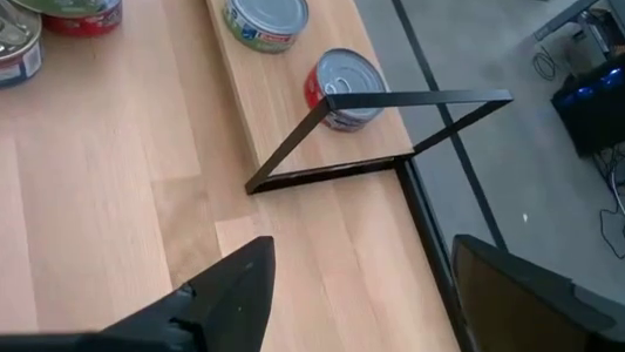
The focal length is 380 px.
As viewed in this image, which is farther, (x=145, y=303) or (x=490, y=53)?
(x=490, y=53)

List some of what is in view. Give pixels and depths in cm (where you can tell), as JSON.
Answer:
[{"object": "silver-lidded can", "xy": [266, 9], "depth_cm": 38.6}, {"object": "red-labelled can", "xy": [346, 85]}]

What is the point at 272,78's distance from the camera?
40.2 cm

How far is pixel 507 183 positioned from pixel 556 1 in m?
2.286

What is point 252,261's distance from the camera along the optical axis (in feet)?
0.284

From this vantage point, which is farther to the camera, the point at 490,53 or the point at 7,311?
the point at 490,53

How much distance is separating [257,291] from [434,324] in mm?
405

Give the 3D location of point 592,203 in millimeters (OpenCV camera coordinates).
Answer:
(1760, 172, 2317)

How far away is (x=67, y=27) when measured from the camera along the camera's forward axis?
0.358m

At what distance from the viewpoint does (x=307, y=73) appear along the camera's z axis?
42.6cm

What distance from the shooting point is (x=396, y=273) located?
0.435 m

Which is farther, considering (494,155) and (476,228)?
(494,155)

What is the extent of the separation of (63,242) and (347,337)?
10.57 inches

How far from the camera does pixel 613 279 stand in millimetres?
2116

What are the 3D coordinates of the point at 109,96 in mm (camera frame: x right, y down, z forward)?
(-190, -74, 365)

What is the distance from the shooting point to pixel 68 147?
0.333 meters

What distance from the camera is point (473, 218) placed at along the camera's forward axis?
1791 millimetres

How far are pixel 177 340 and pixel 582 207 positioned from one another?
2.754 metres
